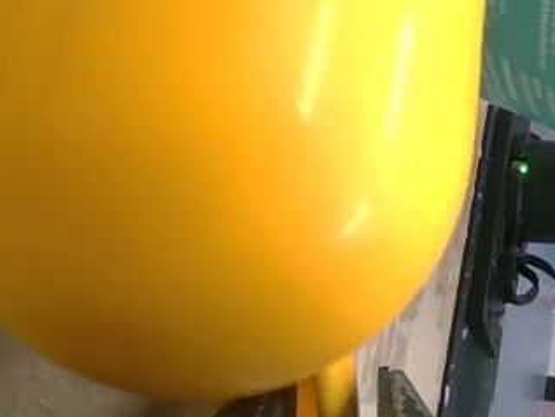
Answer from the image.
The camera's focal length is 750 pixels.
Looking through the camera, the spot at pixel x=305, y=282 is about 2.7 in away.
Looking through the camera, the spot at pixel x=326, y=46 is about 2.4 in away.
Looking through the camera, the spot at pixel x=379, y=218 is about 2.8 in away.
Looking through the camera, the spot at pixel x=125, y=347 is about 2.9 in away.
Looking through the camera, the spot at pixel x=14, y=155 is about 2.6 in away.
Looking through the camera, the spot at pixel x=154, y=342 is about 2.9 in away.
